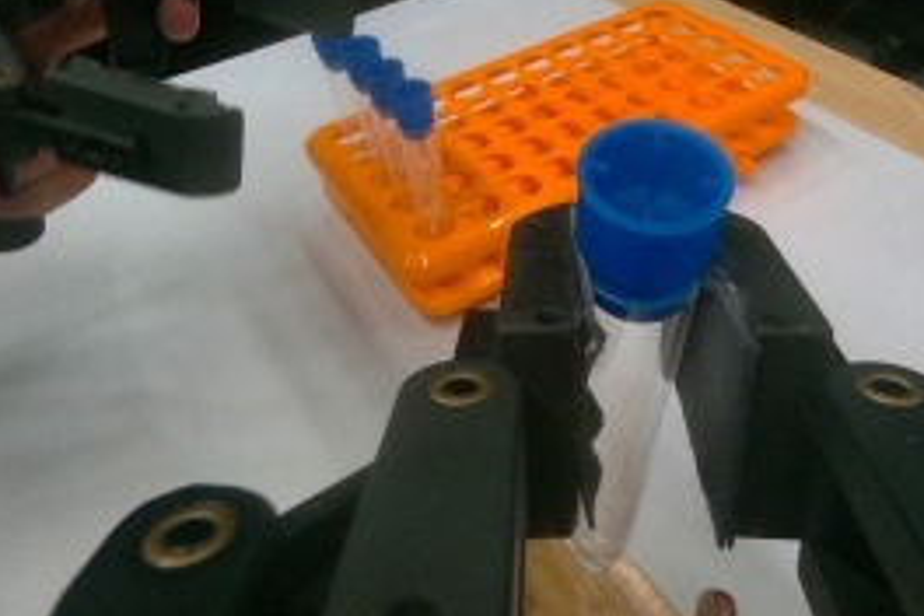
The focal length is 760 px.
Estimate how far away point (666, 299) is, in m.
0.078
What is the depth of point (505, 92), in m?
0.404
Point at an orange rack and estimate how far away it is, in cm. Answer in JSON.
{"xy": [652, 64], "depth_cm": 42.1}
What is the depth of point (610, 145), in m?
0.072
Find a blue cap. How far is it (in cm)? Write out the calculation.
Pixel: (656, 180)
Edges: (575, 215), (718, 224)
Size in pixels = √((718 − 575)² + (224 − 215)²) = 143 px
True size ≈ 1.4 cm
Distance from the camera = focal length × true size / size in pixels = 760 × 1.4 / 143 = 7.4 cm
